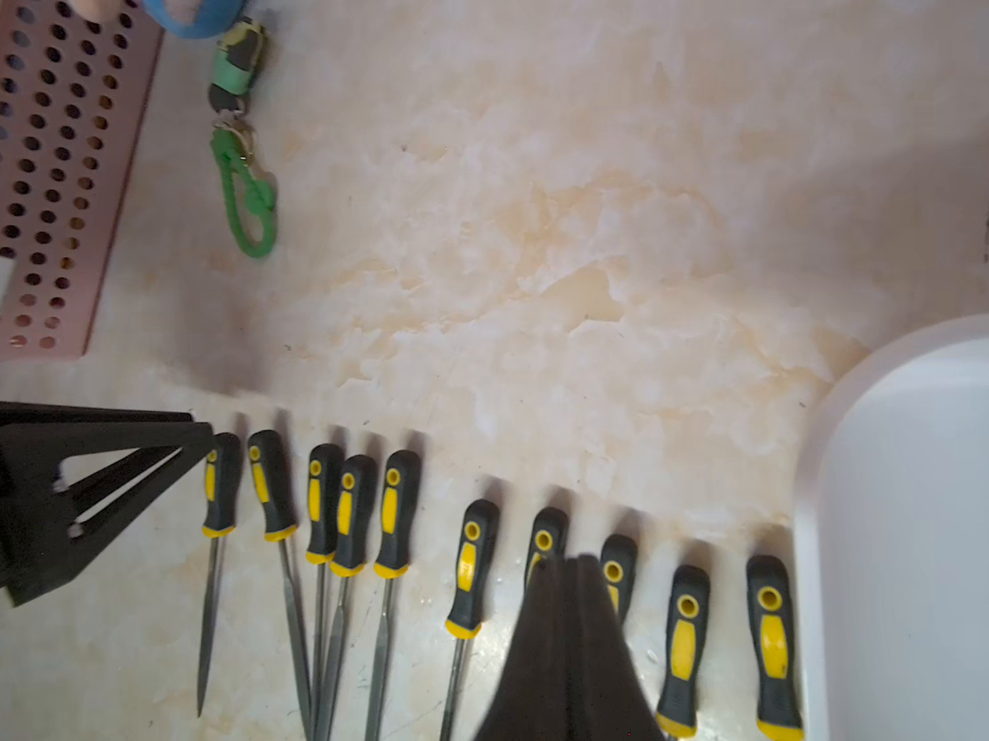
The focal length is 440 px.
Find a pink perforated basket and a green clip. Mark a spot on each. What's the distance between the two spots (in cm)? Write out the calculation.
Pink perforated basket: at (57, 101), depth ~ 30.9 cm
Green clip: at (232, 156), depth ~ 30.2 cm
Offset across the image ~ 13.5 cm
Depth offset = 30.9 - 30.2 = 0.7 cm
Straight-line distance = sqrt(offset across the image**2 + depth offset**2) = sqrt(13.5**2 + 0.7**2) = 13.5 cm
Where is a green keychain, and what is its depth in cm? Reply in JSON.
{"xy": [236, 60], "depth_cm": 28.9}
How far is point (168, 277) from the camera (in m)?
0.335
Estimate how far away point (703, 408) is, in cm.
19.5
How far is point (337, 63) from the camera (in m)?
0.289
